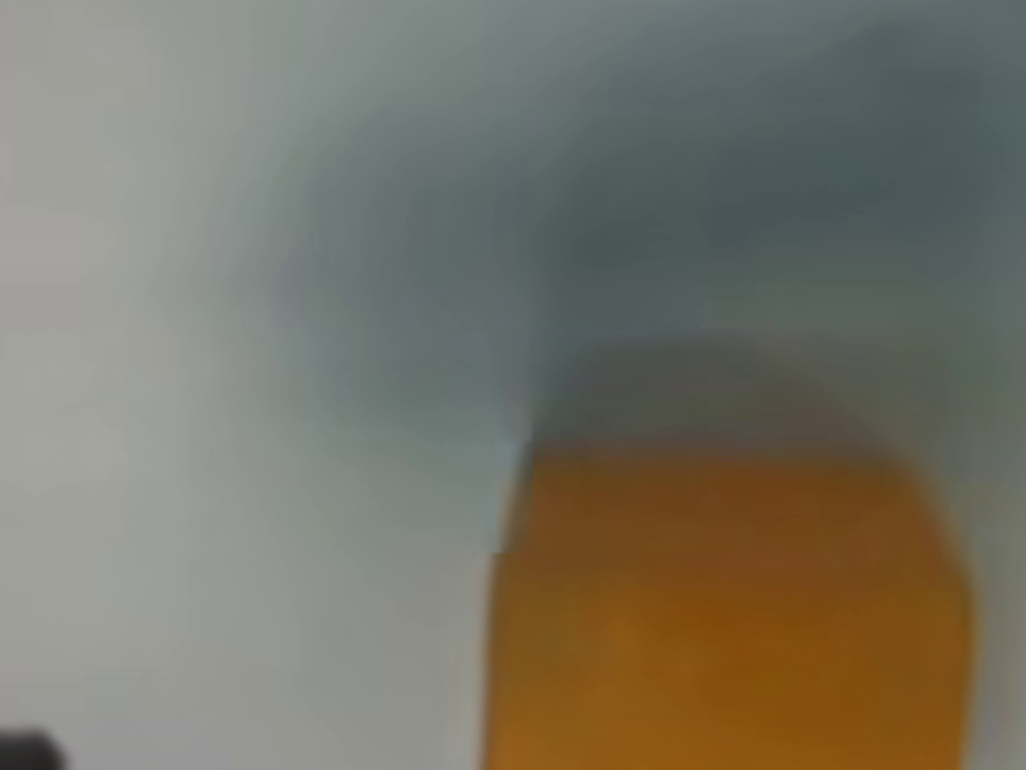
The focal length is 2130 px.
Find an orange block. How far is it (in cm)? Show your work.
Pixel: (723, 726)
Edge pixels: (484, 732), (960, 758)
Span in pixels = sqrt((960 - 484)**2 + (758 - 732)**2) = 477 px
True span ~ 3.8 cm
Depth = focal length * true span / span in pixels = 2130 * 3.8 / 477 = 17.0 cm
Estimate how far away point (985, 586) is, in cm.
21.1
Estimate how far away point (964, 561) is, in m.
0.211
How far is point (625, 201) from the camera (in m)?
0.202
